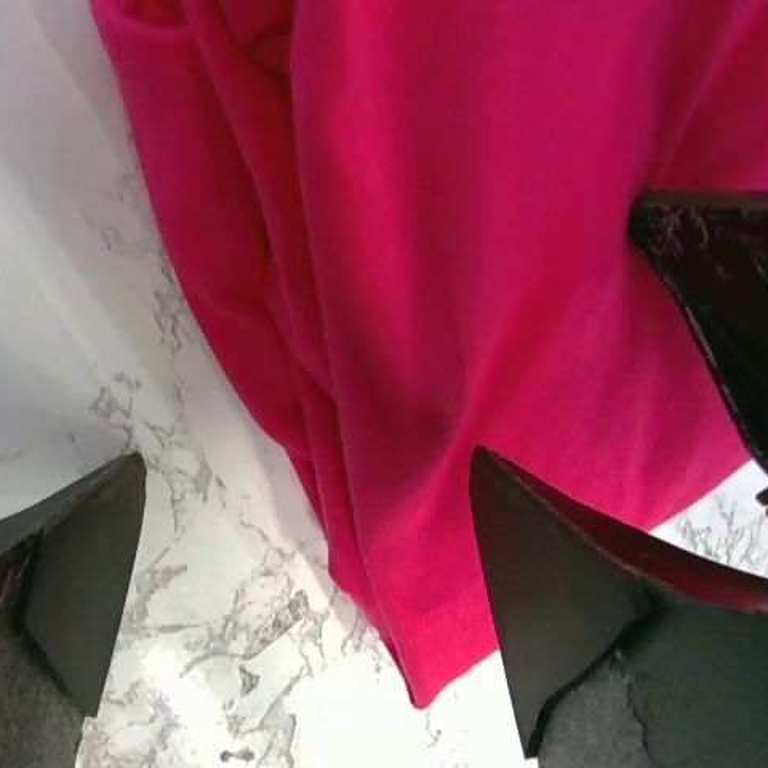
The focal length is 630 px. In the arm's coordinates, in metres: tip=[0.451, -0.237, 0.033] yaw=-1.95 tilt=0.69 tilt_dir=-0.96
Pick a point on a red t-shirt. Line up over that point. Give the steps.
Red t-shirt: at (463, 288)
Going straight down, the gripper lands at: (290, 450)
Error right in the image ~ 0.035 m
Error up in the image ~ 0.041 m
Image right, in the arm's axes = (cos(yaw), sin(yaw)) = (cos(-1.95), sin(-1.95)) = (-0.370, -0.929)
Image up, in the arm's axes = (-sin(yaw), cos(yaw)) = (0.929, -0.370)
Move = error right * image right + error up * image up = 0.035 * (-0.370, -0.929) + 0.041 * (0.929, -0.370) = (0.025, -0.048) m
New position = tip + move = (0.451, -0.237) + (0.025, -0.048) = (0.476, -0.285) m
Length of the move = sqrt(0.025**2 + (-0.048)**2) = 0.054 m
Lined up before moving (within 0.02 m)? 0.054 >= 0.02, so no
